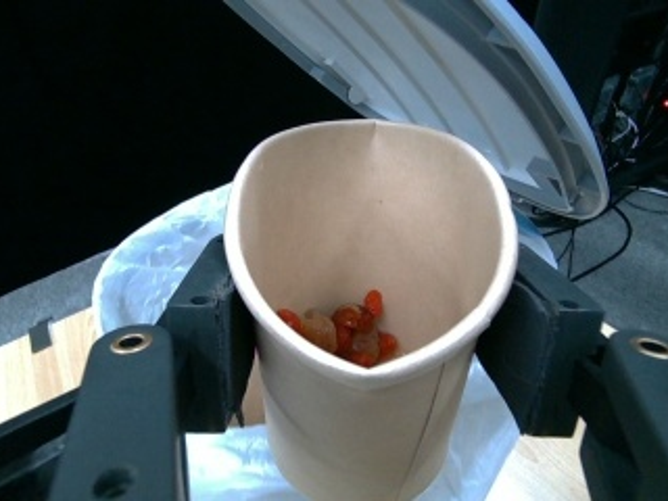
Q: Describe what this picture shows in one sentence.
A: A dark gripper holds a tan paper cup with some small red and orange pieces inside, above an open bin lined with a plastic bag.
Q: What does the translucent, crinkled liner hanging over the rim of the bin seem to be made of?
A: Thin plastic
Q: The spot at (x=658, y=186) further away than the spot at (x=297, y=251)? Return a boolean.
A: true
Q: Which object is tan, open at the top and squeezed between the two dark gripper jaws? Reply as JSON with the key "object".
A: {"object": "cup"}
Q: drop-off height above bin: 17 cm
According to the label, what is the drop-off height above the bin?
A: The drop-off height above the bin is 17 cm.
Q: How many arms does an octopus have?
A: Eight arms
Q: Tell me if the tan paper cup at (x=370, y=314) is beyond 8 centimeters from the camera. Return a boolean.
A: true
